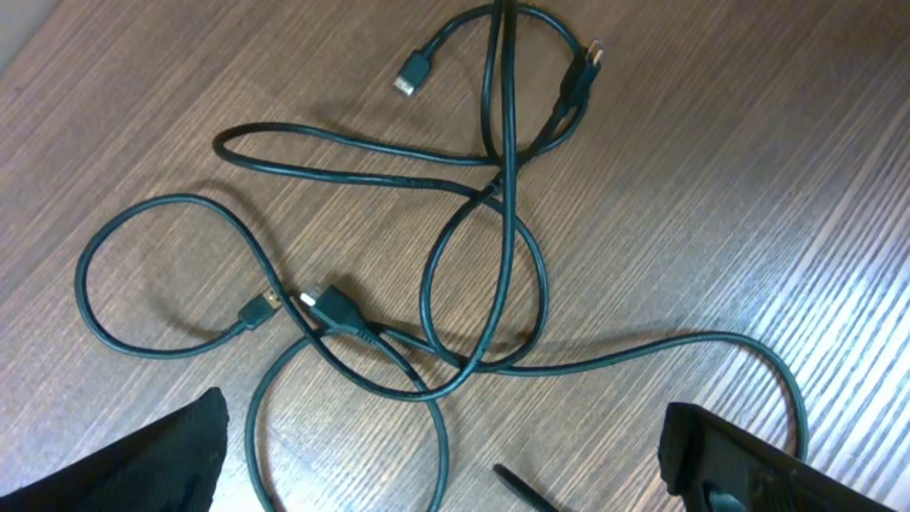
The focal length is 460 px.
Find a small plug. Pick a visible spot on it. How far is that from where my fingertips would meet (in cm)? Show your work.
Where the fingertips would meet: at (449, 424), depth ≈ 9.5 cm
Small plug: at (415, 70), depth ≈ 29.9 cm
Forward = object depth - fingertip depth = 29.9 - 9.5 = 20.4 cm
Right of the fingertips ≈ -2.2 cm
Down from the fingertips ≈ -15.5 cm
Total distance = sqrt(forward^2 + right^2 + down^2) = sqrt(20.4^2 + (-2.2)^2 + (-15.5)^2) = 25.7 cm
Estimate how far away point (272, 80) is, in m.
0.317
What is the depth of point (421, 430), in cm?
28.0
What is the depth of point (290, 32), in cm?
32.1
